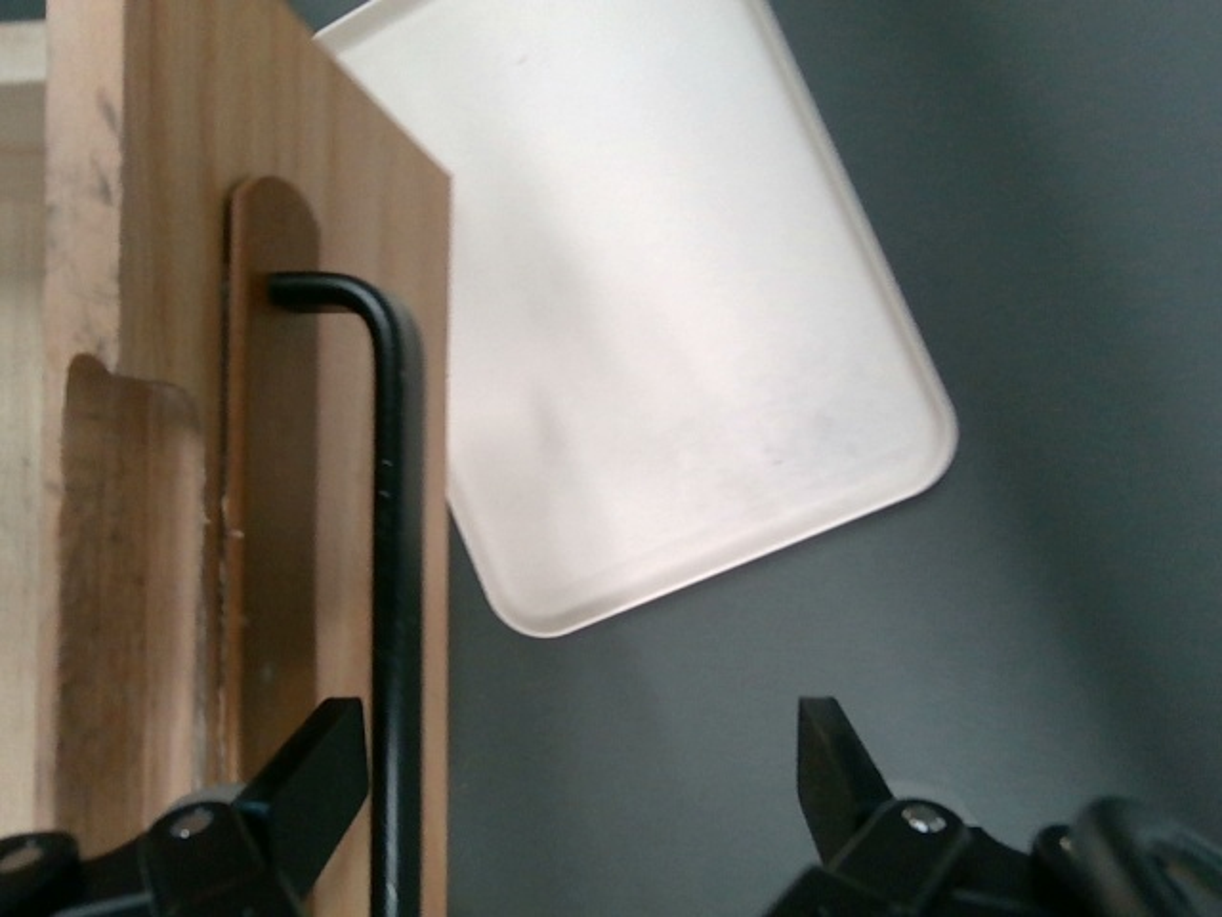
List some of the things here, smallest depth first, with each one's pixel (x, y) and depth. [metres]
wooden drawer: [128, 128]; 0.123 m
white plastic tray: [684, 348]; 0.415 m

